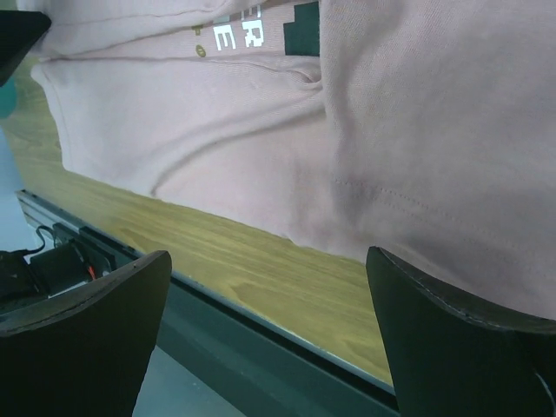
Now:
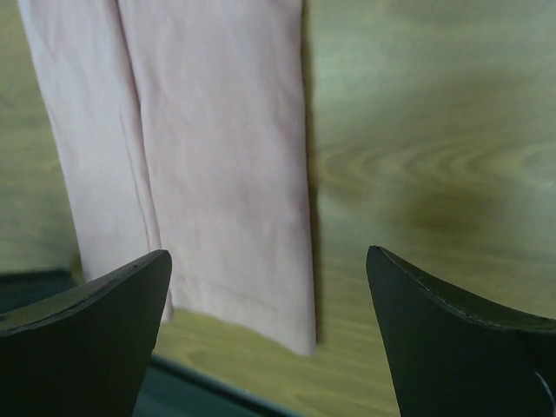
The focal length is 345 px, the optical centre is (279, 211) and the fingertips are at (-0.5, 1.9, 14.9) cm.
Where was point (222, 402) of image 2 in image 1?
[266, 340]
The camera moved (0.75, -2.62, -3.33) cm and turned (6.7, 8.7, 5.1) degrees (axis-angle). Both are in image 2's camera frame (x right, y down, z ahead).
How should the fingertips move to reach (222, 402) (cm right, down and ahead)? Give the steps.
Same point in image 1: (266, 340)
Lens distortion: small
Corrected for the turn = (266, 340) rotated by (-6.7, -8.7, -5.1) degrees = (225, 394)
Shift in y = 394 − 402 = -8 px, too small to triangulate
Depth ≈ 29.7 cm
Right of the camera ≈ -5.0 cm
Down from the camera ≈ 16.7 cm
From the fingertips = (right, down, depth) − fingertips = (-5.0, 16.7, 29.7) − (-0.5, 1.9, 14.9) = (-4.5, 14.8, 14.8) cm
Would the fingertips close on that exact spot? no
